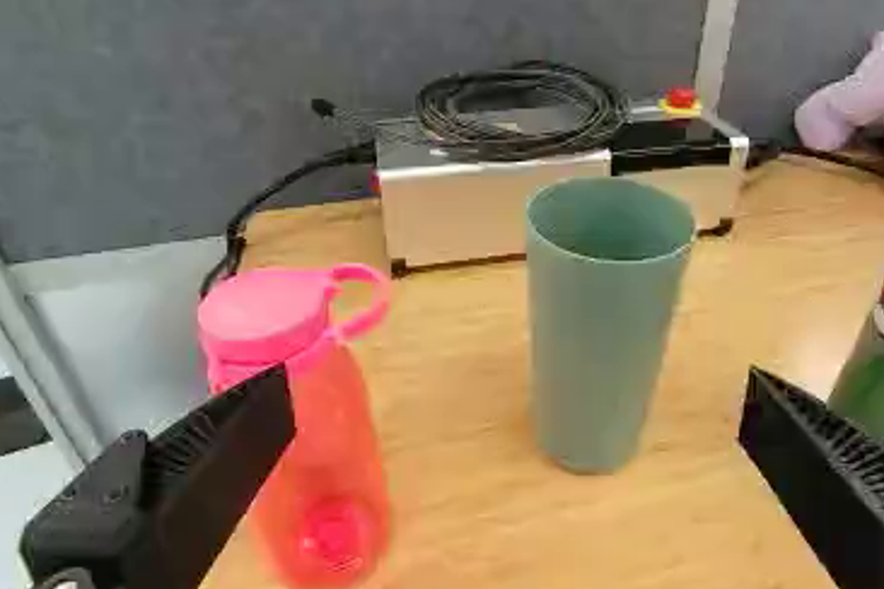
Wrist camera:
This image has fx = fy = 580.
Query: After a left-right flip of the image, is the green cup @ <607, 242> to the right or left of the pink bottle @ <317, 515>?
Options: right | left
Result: left
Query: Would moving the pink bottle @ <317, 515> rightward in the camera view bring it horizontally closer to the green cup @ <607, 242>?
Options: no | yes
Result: yes
